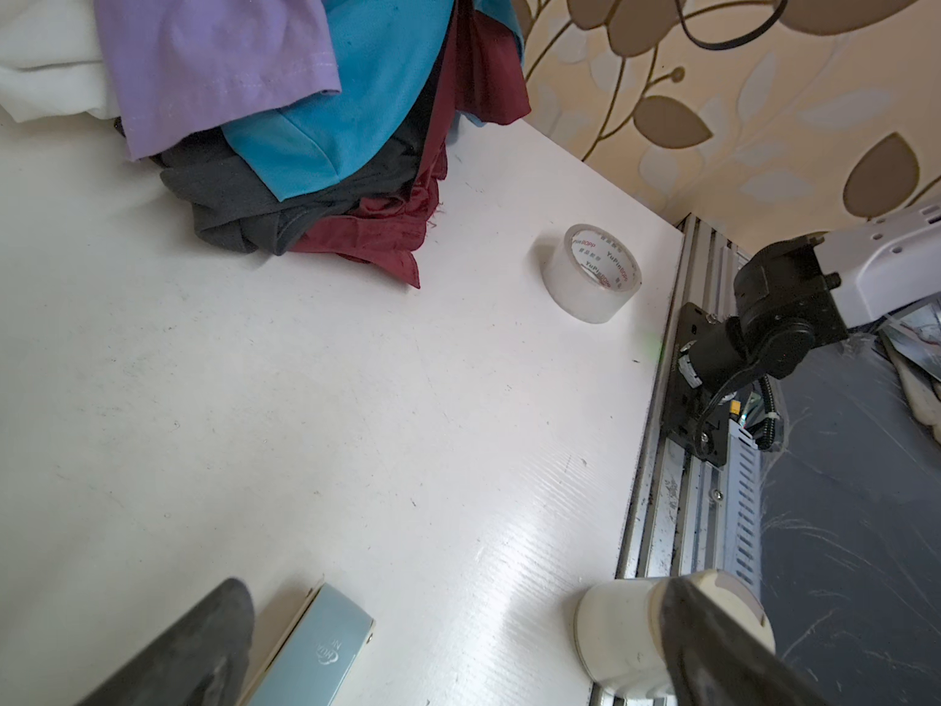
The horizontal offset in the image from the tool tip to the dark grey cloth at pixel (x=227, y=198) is 0.173 m left.
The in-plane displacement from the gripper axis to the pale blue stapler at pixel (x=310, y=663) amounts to 0.069 m left and 0.116 m down.
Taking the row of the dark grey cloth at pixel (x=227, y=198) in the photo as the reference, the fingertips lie below it.
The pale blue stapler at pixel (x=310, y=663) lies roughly 0.145 m from the fingertips.
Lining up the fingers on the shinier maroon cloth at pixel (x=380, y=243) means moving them 0.069 m left and 0.011 m up.
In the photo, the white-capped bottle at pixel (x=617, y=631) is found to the right of the gripper.
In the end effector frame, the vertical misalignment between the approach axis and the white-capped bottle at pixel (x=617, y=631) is 0.158 m down.
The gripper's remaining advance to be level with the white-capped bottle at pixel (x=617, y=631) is 0.093 m.
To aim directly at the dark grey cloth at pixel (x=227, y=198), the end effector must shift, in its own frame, up.
